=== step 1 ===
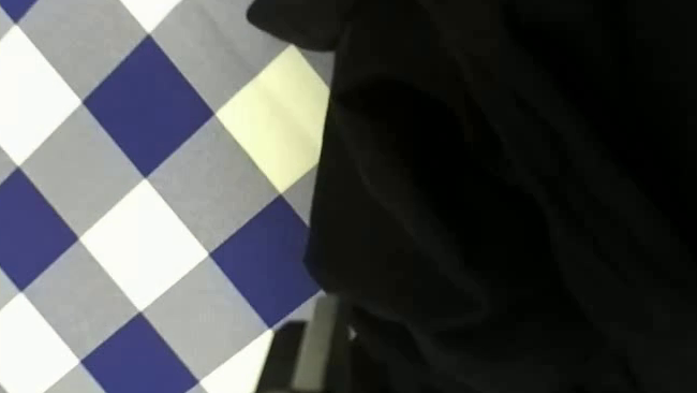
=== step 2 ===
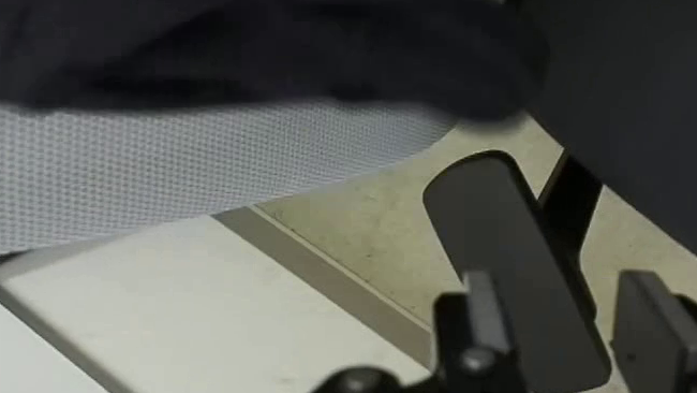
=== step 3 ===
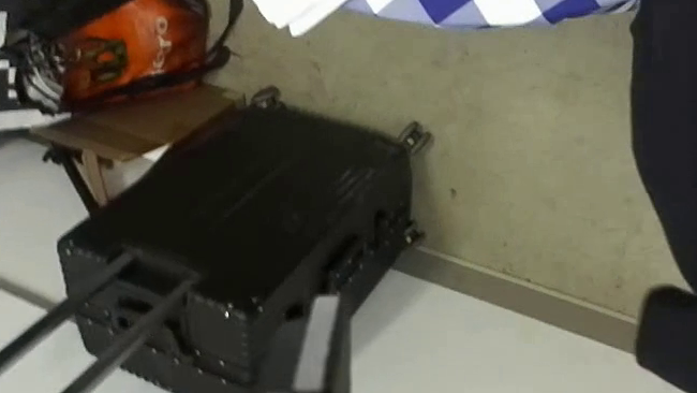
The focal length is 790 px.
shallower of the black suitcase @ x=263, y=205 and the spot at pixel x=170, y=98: the black suitcase @ x=263, y=205
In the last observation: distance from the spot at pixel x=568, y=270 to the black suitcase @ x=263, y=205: 700 mm
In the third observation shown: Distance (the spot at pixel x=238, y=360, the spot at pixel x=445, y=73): 716 mm
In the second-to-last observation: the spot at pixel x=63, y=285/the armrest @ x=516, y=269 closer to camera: the armrest @ x=516, y=269
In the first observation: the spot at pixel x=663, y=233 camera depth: 174 mm
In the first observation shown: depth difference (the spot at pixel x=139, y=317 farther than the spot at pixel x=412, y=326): 113 mm
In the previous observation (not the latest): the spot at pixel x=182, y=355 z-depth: 1425 mm
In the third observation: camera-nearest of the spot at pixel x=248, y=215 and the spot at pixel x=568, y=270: the spot at pixel x=248, y=215
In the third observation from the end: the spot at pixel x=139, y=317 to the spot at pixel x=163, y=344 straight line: 16 mm
